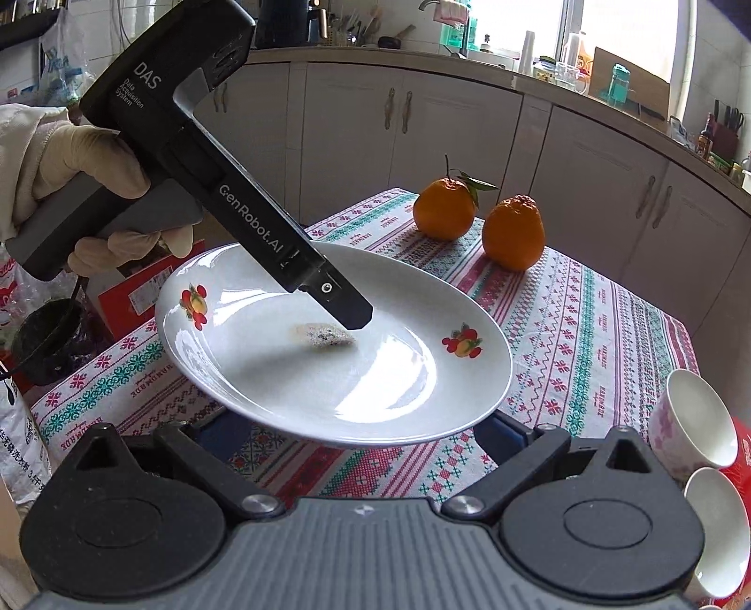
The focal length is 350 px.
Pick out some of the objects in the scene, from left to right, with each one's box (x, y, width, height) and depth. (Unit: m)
- red cardboard box: [99, 241, 106, 100], 0.671 m
- orange fruit: [413, 177, 62, 64], 0.407 m
- orange fruit: [482, 195, 63, 77], 0.373 m
- glass jar: [532, 56, 24, 28], 0.936 m

